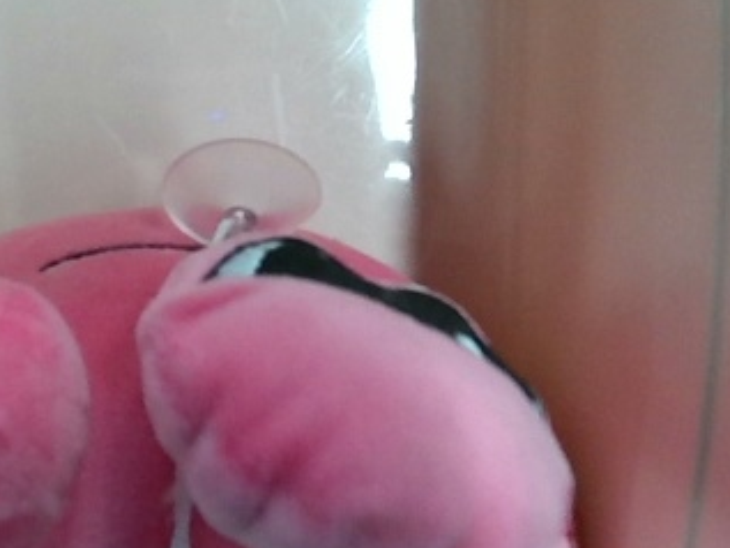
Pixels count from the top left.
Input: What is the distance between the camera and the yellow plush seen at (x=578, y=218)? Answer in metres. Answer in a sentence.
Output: This photo doesn't show any yellow plush.
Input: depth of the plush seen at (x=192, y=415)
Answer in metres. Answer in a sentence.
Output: From the lens, the plush seen at (x=192, y=415) is about 0.115 m away.
